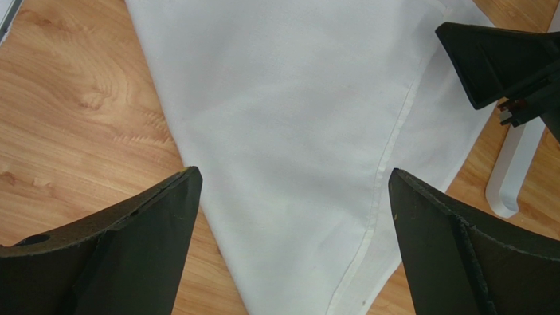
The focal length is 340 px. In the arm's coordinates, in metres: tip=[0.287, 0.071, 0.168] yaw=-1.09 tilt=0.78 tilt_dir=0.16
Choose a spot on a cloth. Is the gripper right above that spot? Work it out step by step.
Cloth: pixel (314, 99)
Spot straight below the gripper: (240, 127)
Error right in the picture ≈ 0.069 m
Error up in the picture ≈ 0.024 m
Picture right, in the arm's axes = (cos(yaw), sin(yaw)) = (cos(-1.09), sin(-1.09)) = (0.462, -0.887)
Picture up, in the arm's axes = (-sin(yaw), cos(yaw)) = (0.887, 0.462)
Move = error right × picture right + error up × picture up = 0.069 × (0.462, -0.887) + 0.024 × (0.887, 0.462) = (0.053, -0.050) m
New position = tip + move = (0.287, 0.071) + (0.053, -0.050) = (0.340, 0.021) m
Distance to move = √(0.053² + (-0.050)²) = 0.073 m
Lined up (within 0.02 m)? 0.073 ≥ 0.02, so no
